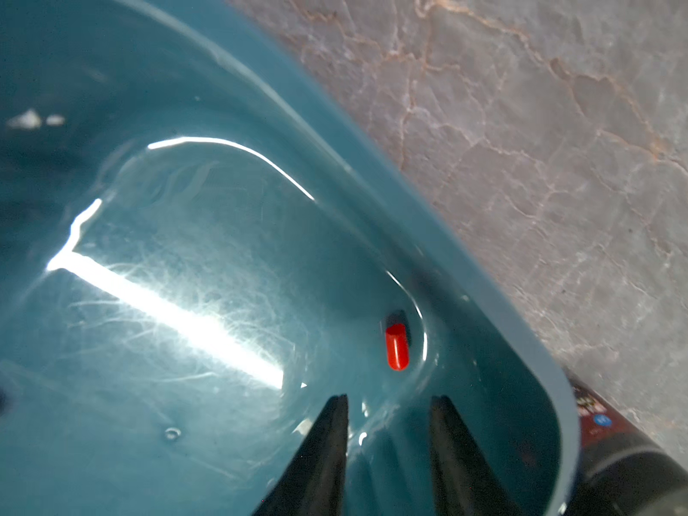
Relative to the jaws, the side-to-side position of the small black canister seen at column 632, row 469 is 10 cm right.
The gripper, to aim squarely at the small black canister seen at column 632, row 469, must move in the image down.
The camera sees the small black canister seen at column 632, row 469 at a depth of 11 cm.
